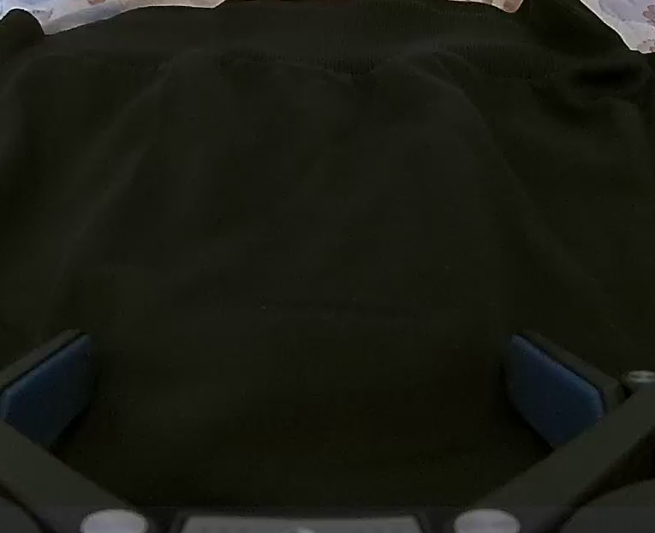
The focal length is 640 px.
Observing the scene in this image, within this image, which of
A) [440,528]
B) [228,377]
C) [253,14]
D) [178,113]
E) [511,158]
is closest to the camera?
[440,528]

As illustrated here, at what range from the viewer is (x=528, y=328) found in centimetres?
15.8

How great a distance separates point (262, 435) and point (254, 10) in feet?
0.928

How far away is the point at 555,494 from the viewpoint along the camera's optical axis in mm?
66

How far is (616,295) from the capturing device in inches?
6.44

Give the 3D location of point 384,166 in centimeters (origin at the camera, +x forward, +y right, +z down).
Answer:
(22.4, 2.1, -3.5)

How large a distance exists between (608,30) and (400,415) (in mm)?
231

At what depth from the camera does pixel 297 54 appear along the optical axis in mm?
303

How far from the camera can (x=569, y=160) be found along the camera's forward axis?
212mm

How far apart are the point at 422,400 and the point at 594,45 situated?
218 mm

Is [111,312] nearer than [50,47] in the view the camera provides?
Yes

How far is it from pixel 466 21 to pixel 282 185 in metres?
0.169

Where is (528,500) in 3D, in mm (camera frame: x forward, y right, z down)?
(65, 22, 27)

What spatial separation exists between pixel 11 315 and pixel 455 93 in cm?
18.9

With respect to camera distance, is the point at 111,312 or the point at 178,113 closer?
the point at 111,312

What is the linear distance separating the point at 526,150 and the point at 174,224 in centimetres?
12.8

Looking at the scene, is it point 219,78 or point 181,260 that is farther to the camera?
point 219,78

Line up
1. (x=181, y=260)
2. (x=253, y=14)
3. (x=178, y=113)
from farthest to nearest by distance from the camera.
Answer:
(x=253, y=14) > (x=178, y=113) > (x=181, y=260)

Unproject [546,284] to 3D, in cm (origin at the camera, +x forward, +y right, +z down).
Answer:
(16.9, 6.1, 0.6)

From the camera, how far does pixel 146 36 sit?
349mm

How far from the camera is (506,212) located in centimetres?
19.4

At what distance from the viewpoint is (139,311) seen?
0.566ft

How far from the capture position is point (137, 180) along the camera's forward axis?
0.754 feet
